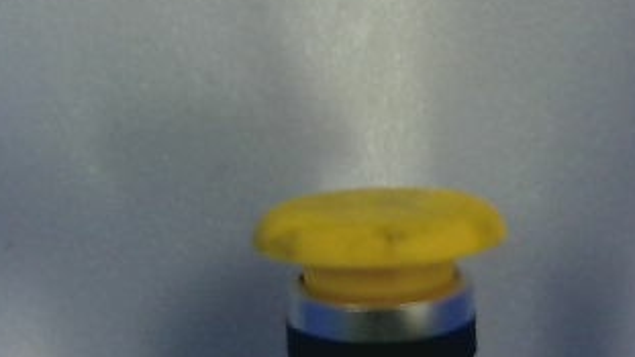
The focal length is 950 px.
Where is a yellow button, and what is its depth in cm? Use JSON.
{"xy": [368, 245], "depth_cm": 15.2}
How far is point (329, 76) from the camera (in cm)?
18.0
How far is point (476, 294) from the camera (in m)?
0.191
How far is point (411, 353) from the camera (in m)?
0.148
